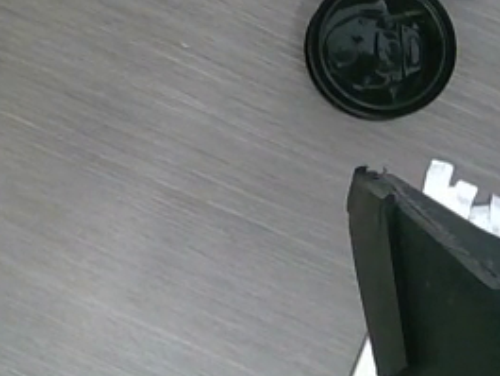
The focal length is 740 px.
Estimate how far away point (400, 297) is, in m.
0.12
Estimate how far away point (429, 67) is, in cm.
45.6
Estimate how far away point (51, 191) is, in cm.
47.0
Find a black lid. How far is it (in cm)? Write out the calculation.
Location: (382, 36)
Edges: (306, 46), (455, 46)
Apparent size = 455 - 306 = 149 px
Actual size ~ 9.1 cm
Depth = focal length * actual size / apparent size = 740 * 9.1 / 149 = 45.2 cm
